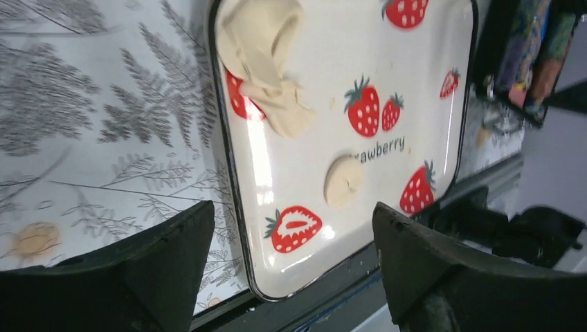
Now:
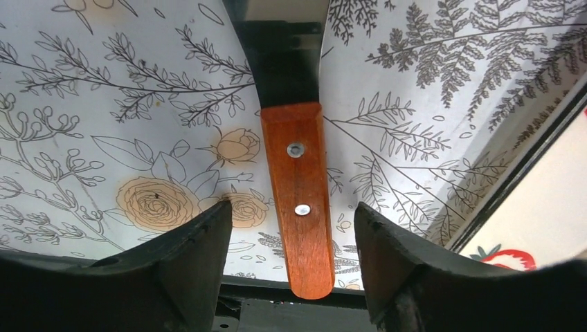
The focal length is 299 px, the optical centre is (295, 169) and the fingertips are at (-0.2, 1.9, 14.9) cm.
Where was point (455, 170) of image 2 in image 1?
[208, 179]
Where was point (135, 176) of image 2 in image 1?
out of view
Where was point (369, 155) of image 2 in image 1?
[145, 197]
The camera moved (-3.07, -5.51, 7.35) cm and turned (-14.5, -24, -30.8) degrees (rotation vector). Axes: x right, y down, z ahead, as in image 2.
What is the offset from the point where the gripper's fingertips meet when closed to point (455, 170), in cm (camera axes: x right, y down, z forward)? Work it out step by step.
In image 1: (208, 179)
Lens distortion: small
With the camera's turn undone = (208, 179) rotated by (14.5, 24, 30.8) degrees = (358, 92)
Parallax in x = 358 − 455 = -97 px
Pixels from centre = 358 − 295 = 63 px
Depth = (focal length × move right − pixels from centre × move ahead) / parallax = (299 × (-3.07) − 63 × 7.35) / (-97) = (-917.93 − 463.05) / (-97) = -1380.98 / (-97) = 14.2 cm
Right of the camera = (x − centre x) × depth / focal length = (455 − 295) × 14.2 / 299 = 7.6 cm
Down from the camera = (y − centre y) × depth / focal length = (170 − 169) × 14.2 / 299 = 0.0 cm
From the fingertips = (right, down, depth) − fingertips = (7.6, 0.0, 14.2) − (-0.2, 1.9, 14.9) = (7.8, -1.9, -0.7) cm
If I closed now, would that point be between the fingertips? no
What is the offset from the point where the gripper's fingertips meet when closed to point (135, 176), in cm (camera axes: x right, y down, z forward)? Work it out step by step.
In image 1: out of view, so can't triangulate
Depth ≈ 13.7 cm
Right of the camera = (x − centre x) × depth / focal length = (135 − 295) × 13.7 / 299 = -7.3 cm
Down from the camera = (y − centre y) × depth / focal length = (176 − 169) × 13.7 / 299 = 0.3 cm
From the fingertips = (right, down, depth) − fingertips = (-7.3, 0.3, 13.7) − (-0.2, 1.9, 14.9) = (-7.1, -1.6, -1.2) cm
If I closed now, would that point be between the fingertips? no
